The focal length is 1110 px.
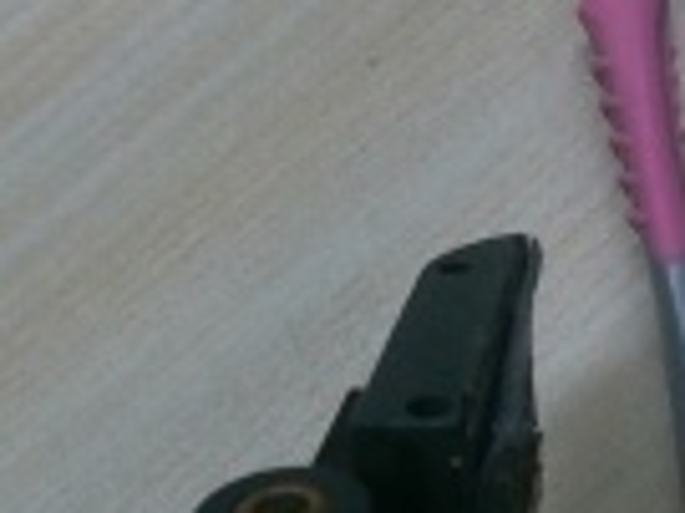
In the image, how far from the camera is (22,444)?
146 millimetres

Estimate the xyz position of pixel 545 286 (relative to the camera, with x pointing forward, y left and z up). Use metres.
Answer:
(0.131, -0.024, -0.004)

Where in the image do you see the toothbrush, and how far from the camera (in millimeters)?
[672, 266], 122 millimeters

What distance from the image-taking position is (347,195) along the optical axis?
141 millimetres

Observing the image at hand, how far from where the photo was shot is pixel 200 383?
0.14 m

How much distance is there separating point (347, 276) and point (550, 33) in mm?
40

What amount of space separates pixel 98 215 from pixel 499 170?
5.1 cm

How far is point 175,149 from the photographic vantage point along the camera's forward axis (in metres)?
0.15

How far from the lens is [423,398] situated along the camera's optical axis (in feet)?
0.25

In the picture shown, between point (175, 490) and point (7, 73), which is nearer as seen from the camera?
point (175, 490)

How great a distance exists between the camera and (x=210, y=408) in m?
0.14

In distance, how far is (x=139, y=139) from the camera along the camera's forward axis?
0.15m

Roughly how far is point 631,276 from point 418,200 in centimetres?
2.8

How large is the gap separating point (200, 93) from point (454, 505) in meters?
0.09

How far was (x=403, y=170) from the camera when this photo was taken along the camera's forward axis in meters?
0.14

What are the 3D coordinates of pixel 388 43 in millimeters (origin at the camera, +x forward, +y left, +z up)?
(145, -6, 27)
